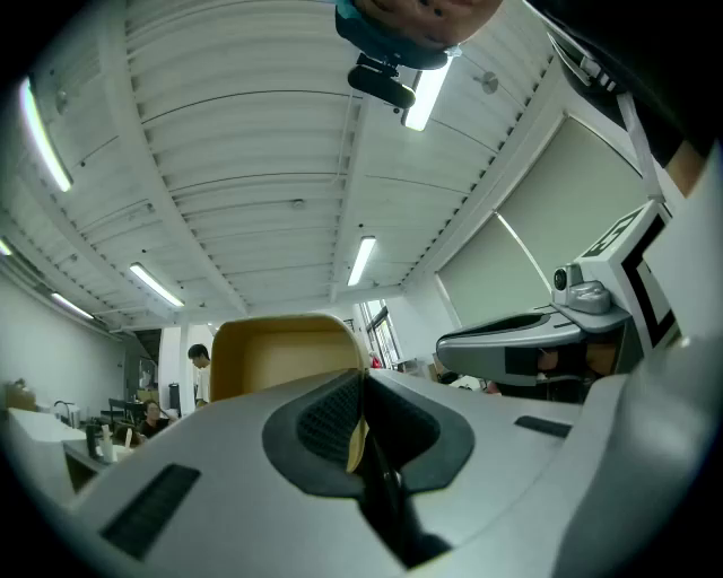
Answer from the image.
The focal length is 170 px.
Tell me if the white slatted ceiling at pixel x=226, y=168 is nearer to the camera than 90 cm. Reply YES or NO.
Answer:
NO
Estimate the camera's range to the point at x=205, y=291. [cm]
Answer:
Estimated at 263.2 cm.
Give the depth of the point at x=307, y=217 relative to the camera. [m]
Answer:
I'd say 2.065 m.
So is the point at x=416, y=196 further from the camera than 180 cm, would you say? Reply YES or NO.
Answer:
YES
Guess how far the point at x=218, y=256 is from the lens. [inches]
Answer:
About 82.7 in.
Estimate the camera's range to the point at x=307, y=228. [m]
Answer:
Roughly 2.231 m.
